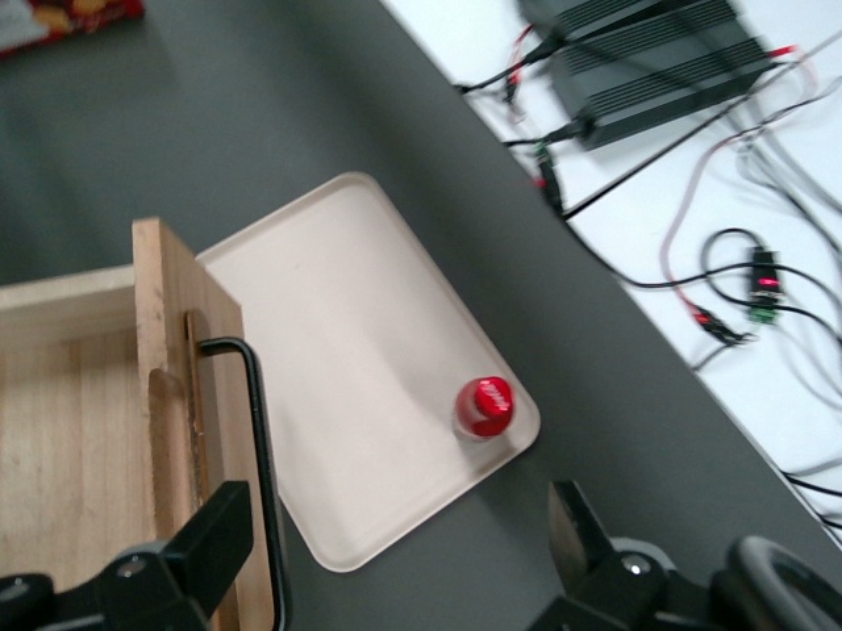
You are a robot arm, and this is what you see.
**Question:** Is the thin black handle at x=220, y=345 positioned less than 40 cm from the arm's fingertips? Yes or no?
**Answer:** yes

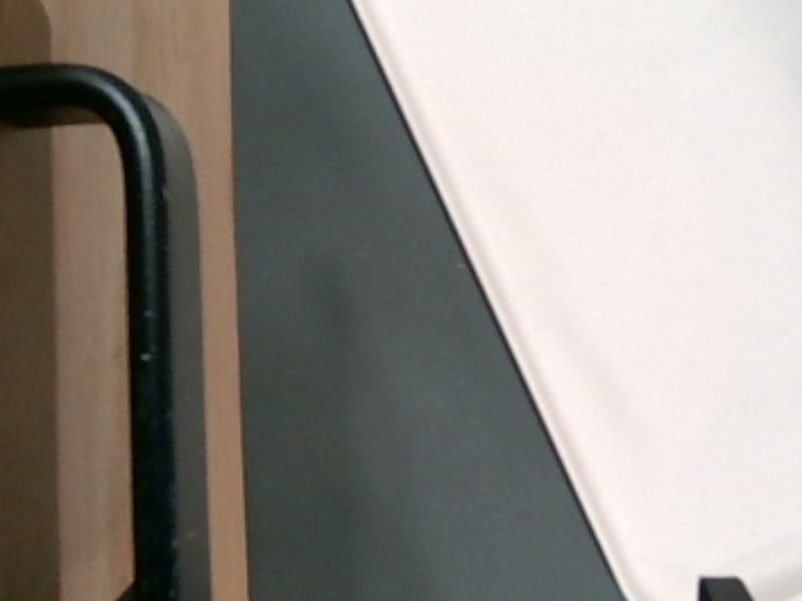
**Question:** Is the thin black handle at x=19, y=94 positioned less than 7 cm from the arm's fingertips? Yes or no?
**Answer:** no

